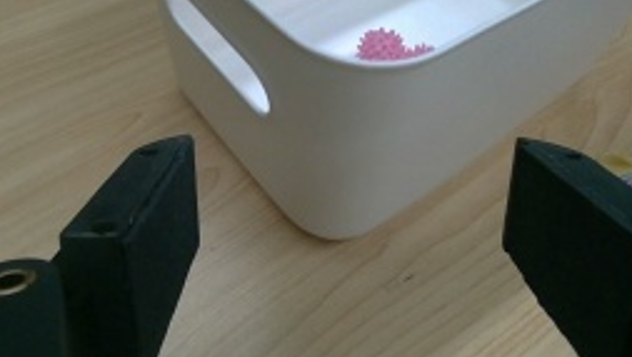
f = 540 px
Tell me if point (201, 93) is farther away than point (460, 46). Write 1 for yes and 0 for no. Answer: 1
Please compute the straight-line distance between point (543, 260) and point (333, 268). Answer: ~8.0 in
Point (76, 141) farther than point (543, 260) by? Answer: 8.9 in farther.
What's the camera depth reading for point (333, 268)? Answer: 11.4 in.
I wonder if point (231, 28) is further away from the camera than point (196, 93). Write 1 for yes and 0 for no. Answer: 0
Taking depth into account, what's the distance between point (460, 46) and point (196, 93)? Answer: It comes to 6.7 in.
